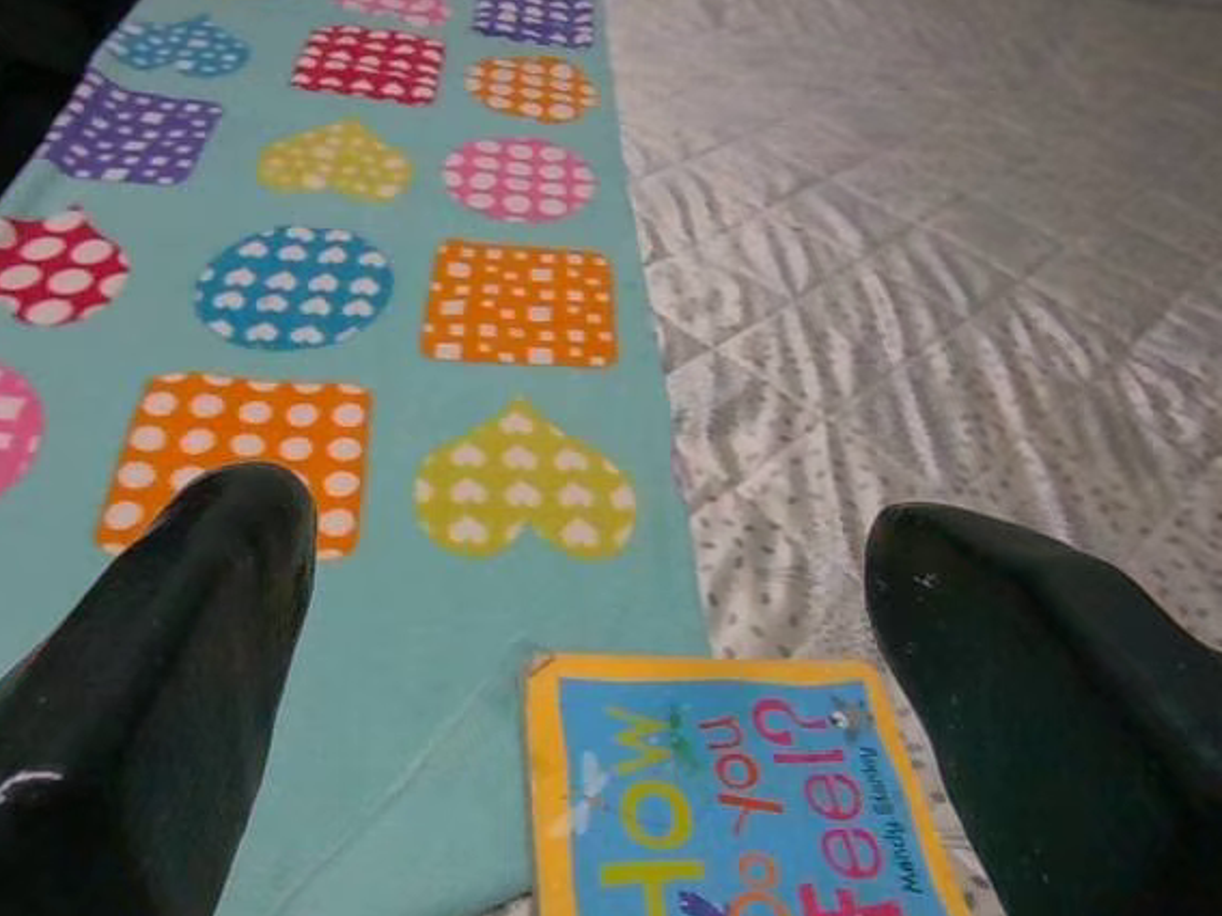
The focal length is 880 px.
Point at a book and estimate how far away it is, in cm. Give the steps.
Position in the image: (748, 835)
Opposite edges: (533, 821), (932, 821)
Apparent size = 932 − 533 = 399 px
Real size ≈ 18.5 cm
Distance = focal length × real size / apparent size = 880 × 18.5 / 399 = 40.8 cm
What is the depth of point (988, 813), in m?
0.08
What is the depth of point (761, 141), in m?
0.84
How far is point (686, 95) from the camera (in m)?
0.88
